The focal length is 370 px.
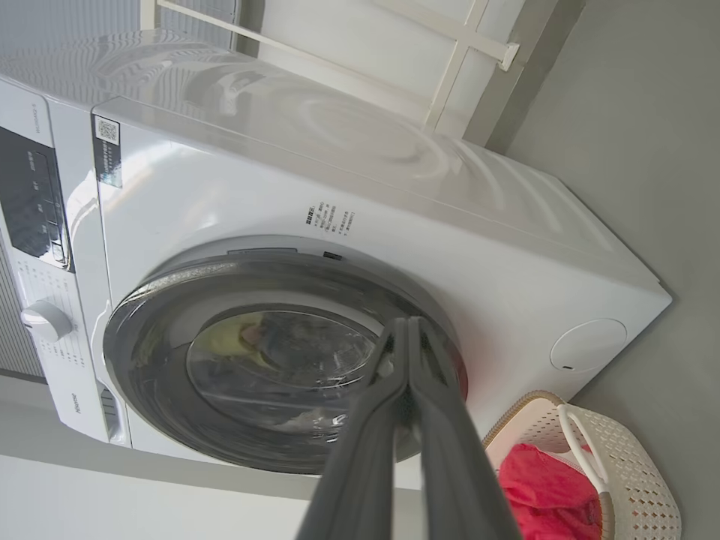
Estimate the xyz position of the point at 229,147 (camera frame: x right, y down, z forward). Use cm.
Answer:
(-11.8, -11.3, 34.7)

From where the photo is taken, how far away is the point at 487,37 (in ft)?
3.07

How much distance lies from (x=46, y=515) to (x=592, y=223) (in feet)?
6.51

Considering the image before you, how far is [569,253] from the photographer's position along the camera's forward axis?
424 mm

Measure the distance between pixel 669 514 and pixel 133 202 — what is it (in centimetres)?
64.6

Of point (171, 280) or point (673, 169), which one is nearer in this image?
point (171, 280)

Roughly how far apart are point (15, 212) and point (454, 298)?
1.546 feet

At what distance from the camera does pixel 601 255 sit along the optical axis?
0.46 m

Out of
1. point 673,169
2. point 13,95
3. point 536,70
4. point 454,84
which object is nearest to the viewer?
point 13,95

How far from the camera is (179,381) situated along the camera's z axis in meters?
0.53

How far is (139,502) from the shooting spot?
148.0 centimetres

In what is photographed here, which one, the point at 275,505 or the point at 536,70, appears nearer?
the point at 536,70

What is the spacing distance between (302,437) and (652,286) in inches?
22.11

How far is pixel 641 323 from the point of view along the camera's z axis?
44.0cm

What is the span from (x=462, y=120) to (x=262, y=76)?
72.0 centimetres

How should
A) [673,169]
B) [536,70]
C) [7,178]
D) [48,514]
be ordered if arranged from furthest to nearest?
[48,514] > [536,70] > [673,169] > [7,178]

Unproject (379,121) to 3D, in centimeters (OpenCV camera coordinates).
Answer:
(3.3, -24.0, 59.1)

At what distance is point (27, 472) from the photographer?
135.7 centimetres

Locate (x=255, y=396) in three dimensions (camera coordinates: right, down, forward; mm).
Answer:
(-164, 201, 600)

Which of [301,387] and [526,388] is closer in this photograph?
[526,388]

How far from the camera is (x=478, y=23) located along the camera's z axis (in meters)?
0.92

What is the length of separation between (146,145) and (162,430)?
432mm

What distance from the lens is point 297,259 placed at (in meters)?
0.36
